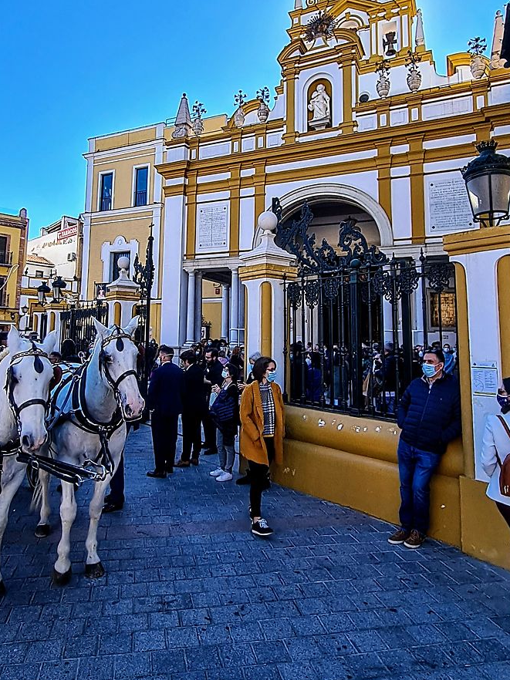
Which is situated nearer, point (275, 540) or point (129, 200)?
point (275, 540)

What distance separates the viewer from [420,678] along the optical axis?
3202 mm

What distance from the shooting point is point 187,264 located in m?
19.0

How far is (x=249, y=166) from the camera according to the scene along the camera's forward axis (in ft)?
61.0

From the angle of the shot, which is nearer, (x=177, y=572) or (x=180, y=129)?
(x=177, y=572)

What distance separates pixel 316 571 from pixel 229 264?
14.7 metres

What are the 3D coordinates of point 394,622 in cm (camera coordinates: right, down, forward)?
(98, 199, 381)

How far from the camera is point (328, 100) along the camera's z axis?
18.3 m

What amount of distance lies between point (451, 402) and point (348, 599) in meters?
2.11

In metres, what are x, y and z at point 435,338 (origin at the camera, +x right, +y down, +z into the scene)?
(5.73, -0.13, 16.13)

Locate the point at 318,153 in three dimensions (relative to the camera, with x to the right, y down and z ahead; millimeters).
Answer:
(2342, -7022, 17749)

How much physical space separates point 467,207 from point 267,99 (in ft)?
30.6

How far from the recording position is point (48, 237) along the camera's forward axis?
1846 inches

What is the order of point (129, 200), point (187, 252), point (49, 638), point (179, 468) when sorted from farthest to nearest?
point (129, 200), point (187, 252), point (179, 468), point (49, 638)

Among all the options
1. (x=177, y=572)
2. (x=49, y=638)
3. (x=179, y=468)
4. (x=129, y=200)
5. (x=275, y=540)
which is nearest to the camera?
(x=49, y=638)

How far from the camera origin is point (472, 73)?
54.8 ft

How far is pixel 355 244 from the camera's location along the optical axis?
6.67 meters

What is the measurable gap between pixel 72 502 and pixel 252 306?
4.23 metres

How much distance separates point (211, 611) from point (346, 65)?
19.0 m

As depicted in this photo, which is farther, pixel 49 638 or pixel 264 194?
pixel 264 194

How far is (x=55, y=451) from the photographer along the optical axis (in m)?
4.70

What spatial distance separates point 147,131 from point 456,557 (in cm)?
2759

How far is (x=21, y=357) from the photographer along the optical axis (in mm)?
3600
